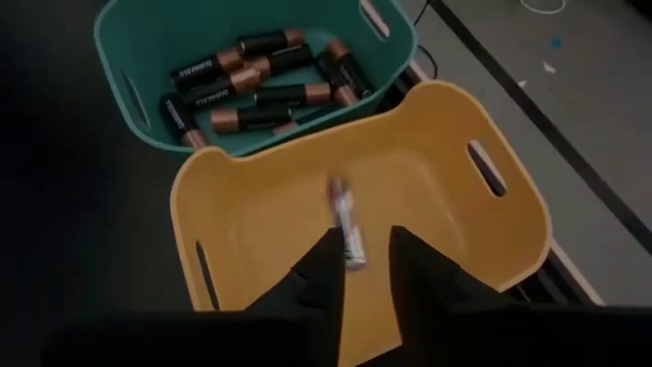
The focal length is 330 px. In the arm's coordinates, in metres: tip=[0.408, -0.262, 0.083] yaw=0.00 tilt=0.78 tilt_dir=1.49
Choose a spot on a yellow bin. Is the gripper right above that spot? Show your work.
Yellow bin: pixel (250, 202)
Spot straight below the gripper: (335, 277)
Offset right in the picture ≈ -0.050 m
Offset up in the picture ≈ 0.041 m
Picture right, in the arm's axes = (cos(yaw), sin(yaw)) = (cos(0.00), sin(0.00)) = (1.000, 0.000)
Picture up, in the arm's axes = (-sin(yaw), cos(yaw)) = (0.000, 1.000)
Move = offset right · picture right + offset up · picture up = -0.050 · (1.000, 0.000) + 0.041 · (0.000, 1.000) = (-0.050, 0.041) m
New position = tip + move = (0.408, -0.262) + (-0.050, 0.041) = (0.358, -0.221) m
Length of the move = √((-0.050)² + 0.041²) = 0.065 m
Lined up (within 0.02 m)? 0.065 ≥ 0.02, so no
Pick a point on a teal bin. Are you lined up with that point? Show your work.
Teal bin: pixel (157, 35)
Spot straight below the gripper: (335, 277)
Offset right in the picture ≈ -0.109 m
Offset up in the picture ≈ 0.131 m
Picture right, in the arm's axes = (cos(yaw), sin(yaw)) = (cos(0.00), sin(0.00)) = (1.000, 0.000)
Picture up, in the arm's axes = (-sin(yaw), cos(yaw)) = (0.000, 1.000)
Move = offset right · picture right + offset up · picture up = -0.109 · (1.000, 0.000) + 0.131 · (0.000, 1.000) = (-0.109, 0.131) m
New position = tip + move = (0.408, -0.262) + (-0.109, 0.131) = (0.299, -0.131) m
Length of the move = √((-0.109)² + 0.131²) = 0.170 m
Lined up (within 0.02 m)? 0.170 ≥ 0.02, so no
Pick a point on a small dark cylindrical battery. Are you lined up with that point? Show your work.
Small dark cylindrical battery: pixel (257, 45)
Spot straight below the gripper: (335, 277)
Offset right in the picture ≈ -0.055 m
Offset up in the picture ≈ 0.152 m
Picture right, in the arm's axes = (cos(yaw), sin(yaw)) = (cos(0.00), sin(0.00)) = (1.000, 0.000)
Picture up, in the arm's axes = (-sin(yaw), cos(yaw)) = (0.000, 1.000)
Move = offset right · picture right + offset up · picture up = -0.055 · (1.000, 0.000) + 0.152 · (0.000, 1.000) = (-0.055, 0.152) m
New position = tip + move = (0.408, -0.262) + (-0.055, 0.152) = (0.353, -0.110) m
Length of the move = √((-0.055)² + 0.152²) = 0.162 m
Lined up (within 0.02 m)? 0.162 ≥ 0.02, so no
